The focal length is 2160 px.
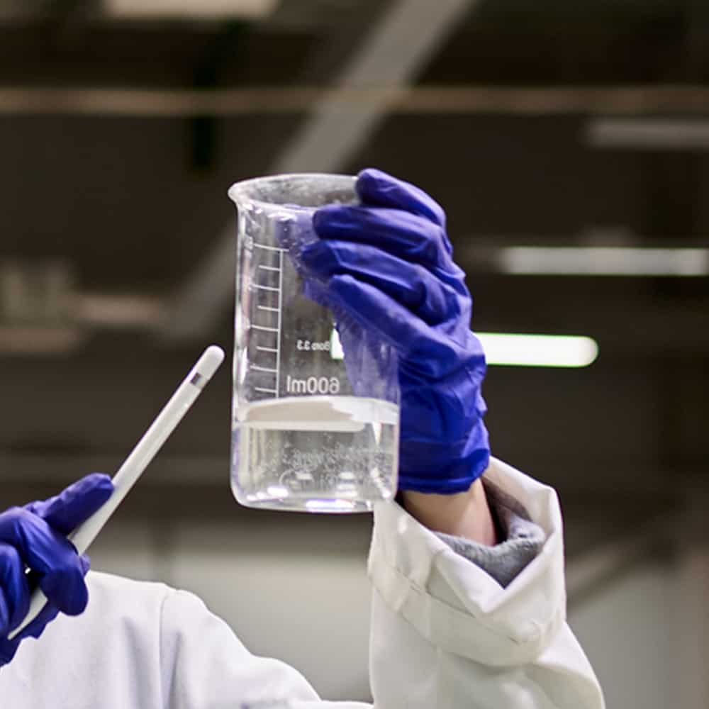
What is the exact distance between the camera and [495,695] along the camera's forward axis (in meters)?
1.88

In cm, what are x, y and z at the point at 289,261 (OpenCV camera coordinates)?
(-5, -7, 171)

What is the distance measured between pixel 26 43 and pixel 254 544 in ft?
6.55

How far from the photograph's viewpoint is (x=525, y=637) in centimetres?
187

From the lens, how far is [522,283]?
7.70 metres

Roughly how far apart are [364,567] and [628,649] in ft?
3.55

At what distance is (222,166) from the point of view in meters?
7.42

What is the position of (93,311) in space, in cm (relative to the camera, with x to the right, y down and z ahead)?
(-90, -15, 747)

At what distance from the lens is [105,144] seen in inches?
288

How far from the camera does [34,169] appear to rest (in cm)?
726

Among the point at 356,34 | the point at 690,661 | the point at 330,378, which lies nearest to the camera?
the point at 330,378

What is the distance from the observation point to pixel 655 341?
312 inches

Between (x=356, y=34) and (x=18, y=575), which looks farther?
(x=356, y=34)

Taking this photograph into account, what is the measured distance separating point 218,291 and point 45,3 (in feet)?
3.81

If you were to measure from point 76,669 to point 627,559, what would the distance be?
19.6 ft

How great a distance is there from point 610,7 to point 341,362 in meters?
5.78

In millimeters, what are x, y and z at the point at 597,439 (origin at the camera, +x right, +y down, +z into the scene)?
(901, 317, 7997)

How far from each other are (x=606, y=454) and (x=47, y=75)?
2466 mm

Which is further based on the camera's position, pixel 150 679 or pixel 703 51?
pixel 703 51

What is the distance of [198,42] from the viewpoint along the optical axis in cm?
727

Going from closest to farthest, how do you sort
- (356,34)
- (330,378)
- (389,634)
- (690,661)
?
1. (330,378)
2. (389,634)
3. (356,34)
4. (690,661)

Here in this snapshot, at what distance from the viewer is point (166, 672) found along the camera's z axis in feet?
7.46

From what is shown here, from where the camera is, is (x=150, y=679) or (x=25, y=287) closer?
(x=150, y=679)
